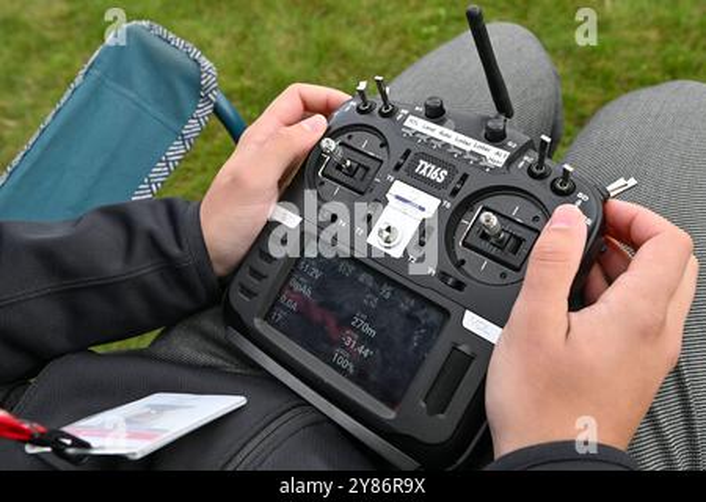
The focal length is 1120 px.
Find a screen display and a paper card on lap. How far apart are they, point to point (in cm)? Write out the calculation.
Screen display: at (358, 323), depth ≈ 68.6 cm
Paper card on lap: at (148, 422), depth ≈ 63.8 cm
Difference in the image plane ≈ 13.1 cm
Depth difference = 68.6 - 63.8 = 4.8 cm
Distance = sqrt(difference in the image plane^2 + depth difference^2) = sqrt(13.1^2 + 4.8^2) = 14.0 cm
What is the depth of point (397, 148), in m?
0.724
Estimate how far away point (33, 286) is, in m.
0.702
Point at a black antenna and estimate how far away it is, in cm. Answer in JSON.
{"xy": [488, 61], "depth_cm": 70.6}
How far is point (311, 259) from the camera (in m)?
0.710
